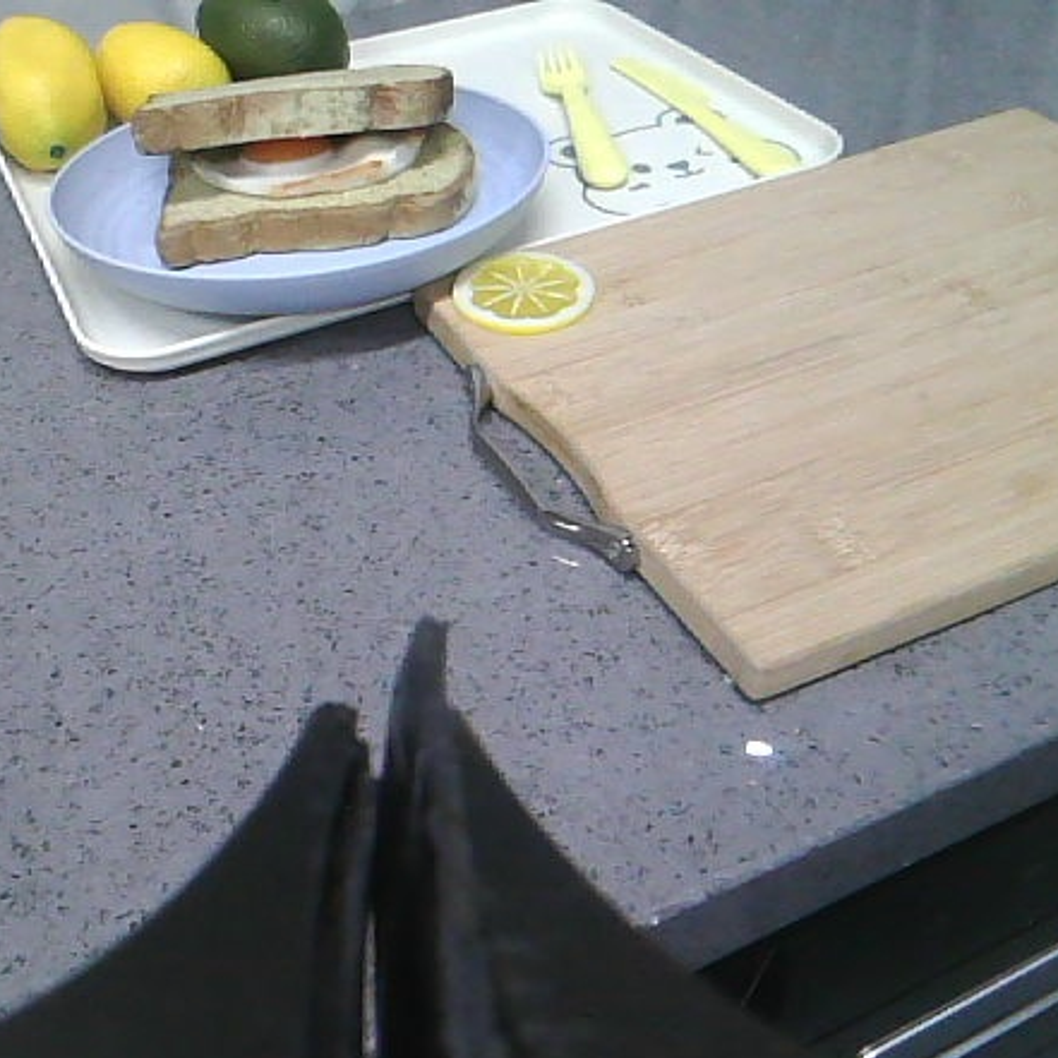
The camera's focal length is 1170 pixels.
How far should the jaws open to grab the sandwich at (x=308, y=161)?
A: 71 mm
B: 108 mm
A
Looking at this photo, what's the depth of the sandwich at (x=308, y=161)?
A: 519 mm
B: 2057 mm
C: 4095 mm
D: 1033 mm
A
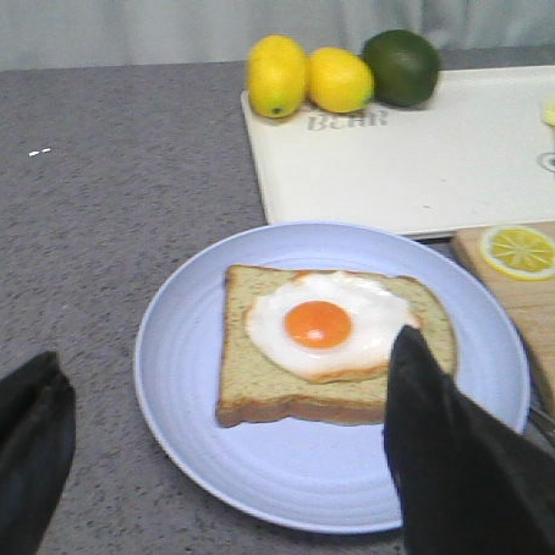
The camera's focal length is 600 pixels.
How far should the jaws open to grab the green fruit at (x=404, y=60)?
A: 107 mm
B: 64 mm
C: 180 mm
B
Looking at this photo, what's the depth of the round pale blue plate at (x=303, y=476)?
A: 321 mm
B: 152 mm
A
